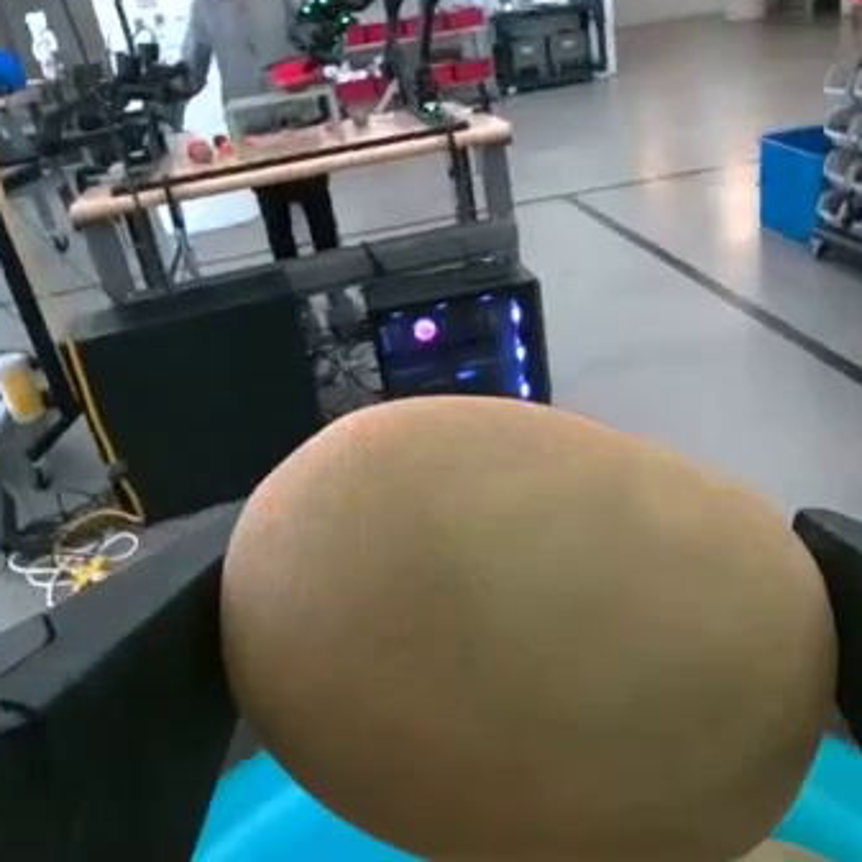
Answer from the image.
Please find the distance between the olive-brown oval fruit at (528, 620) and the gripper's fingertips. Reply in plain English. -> Straight-line range from the fingertips to the olive-brown oval fruit at (528, 620): 0.032 m.
